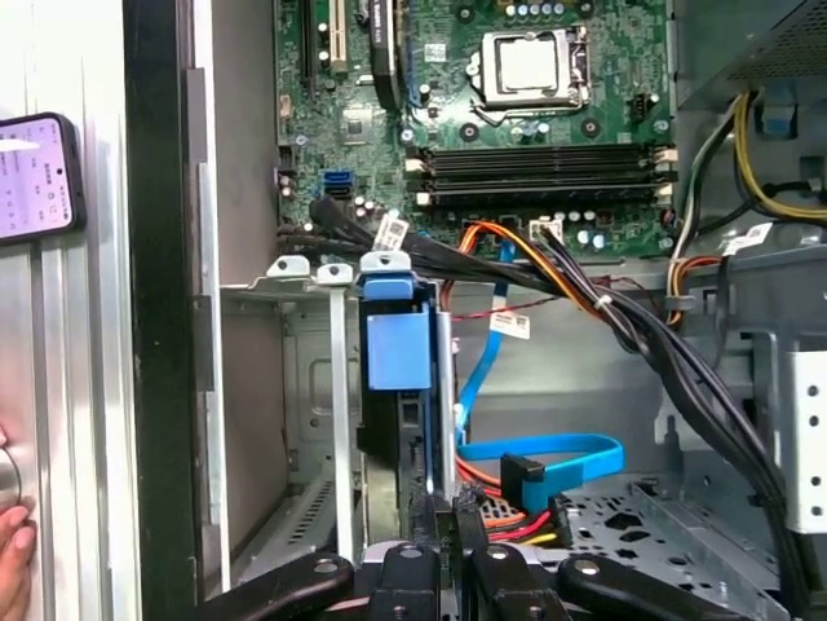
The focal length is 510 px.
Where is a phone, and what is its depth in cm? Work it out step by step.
Pixel: (41, 184)
Opposite edges: (30, 117), (44, 235)
Span in the image = √((44 - 30)² + (235 - 117)²) = 119 px
Real span ≈ 7.7 cm
Depth = focal length · real span / span in the image = 510 · 7.7 / 119 = 33.0 cm
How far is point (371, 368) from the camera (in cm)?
17.7
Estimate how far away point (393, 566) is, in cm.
10.5
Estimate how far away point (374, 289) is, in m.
0.174
